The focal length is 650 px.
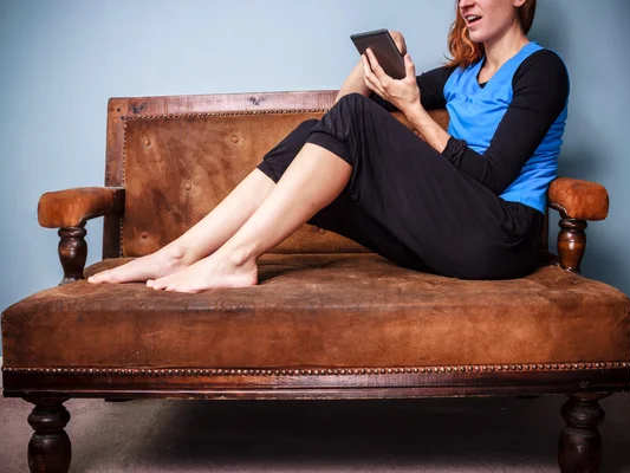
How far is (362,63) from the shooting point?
201 cm

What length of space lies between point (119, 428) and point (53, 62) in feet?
4.45

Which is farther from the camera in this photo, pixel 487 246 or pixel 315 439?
pixel 315 439

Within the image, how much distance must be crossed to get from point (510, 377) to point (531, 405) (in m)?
0.82

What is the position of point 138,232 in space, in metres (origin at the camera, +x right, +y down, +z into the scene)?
(-0.60, -0.01, 2.23)

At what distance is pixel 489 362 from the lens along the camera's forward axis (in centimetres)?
147

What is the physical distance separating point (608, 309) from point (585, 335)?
8cm

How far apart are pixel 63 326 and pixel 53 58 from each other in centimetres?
134

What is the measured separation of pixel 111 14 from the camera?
240 cm

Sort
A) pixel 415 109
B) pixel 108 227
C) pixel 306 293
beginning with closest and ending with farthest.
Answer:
1. pixel 306 293
2. pixel 415 109
3. pixel 108 227

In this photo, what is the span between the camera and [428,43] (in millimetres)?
2370

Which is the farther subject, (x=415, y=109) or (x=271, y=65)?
(x=271, y=65)

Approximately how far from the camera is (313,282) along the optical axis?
65.3 inches

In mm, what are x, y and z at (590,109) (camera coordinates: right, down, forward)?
(1027, -474, 2399)

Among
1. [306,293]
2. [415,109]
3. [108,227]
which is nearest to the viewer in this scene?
[306,293]

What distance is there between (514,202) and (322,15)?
3.57ft

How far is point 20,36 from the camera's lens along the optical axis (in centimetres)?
242

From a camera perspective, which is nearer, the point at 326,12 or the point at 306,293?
the point at 306,293

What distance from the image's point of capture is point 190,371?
1.49 meters

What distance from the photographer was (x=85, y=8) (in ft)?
7.88

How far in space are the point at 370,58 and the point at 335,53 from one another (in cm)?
56

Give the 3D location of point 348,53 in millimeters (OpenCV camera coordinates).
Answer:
(122, -673, 2387)

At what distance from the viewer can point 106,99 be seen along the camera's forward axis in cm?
243
